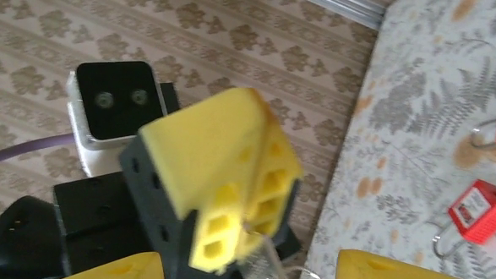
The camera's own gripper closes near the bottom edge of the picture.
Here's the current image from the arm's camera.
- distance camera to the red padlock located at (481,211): 290 millimeters.
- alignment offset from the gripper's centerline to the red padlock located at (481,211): Right: 209 millimeters, down: 107 millimeters.
